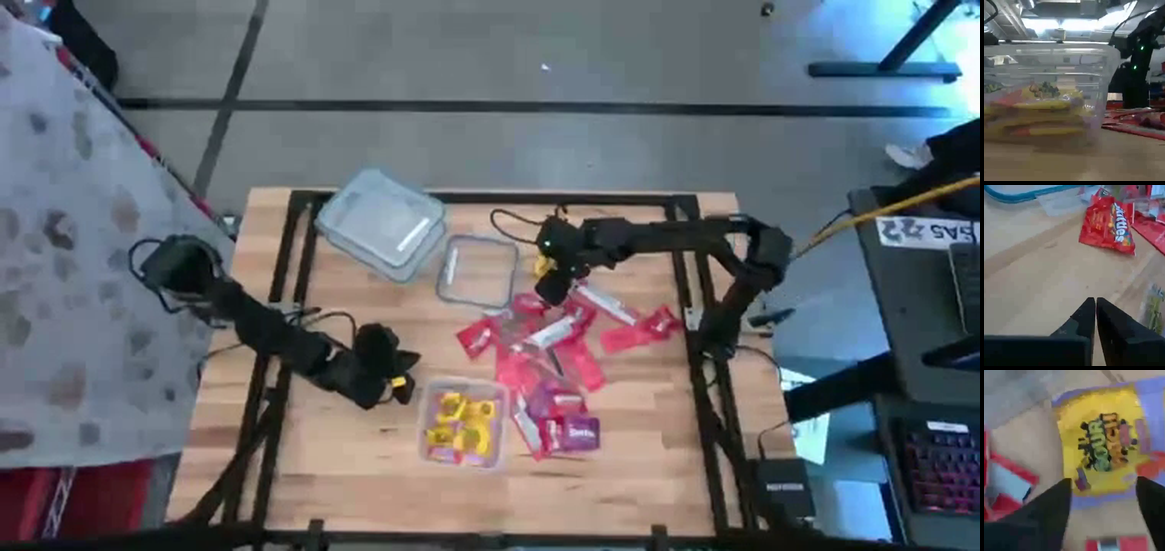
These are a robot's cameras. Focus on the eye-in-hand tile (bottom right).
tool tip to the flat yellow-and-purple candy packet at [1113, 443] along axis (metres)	0.024
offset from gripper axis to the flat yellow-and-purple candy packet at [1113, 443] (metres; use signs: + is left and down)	(-0.006, -0.021)
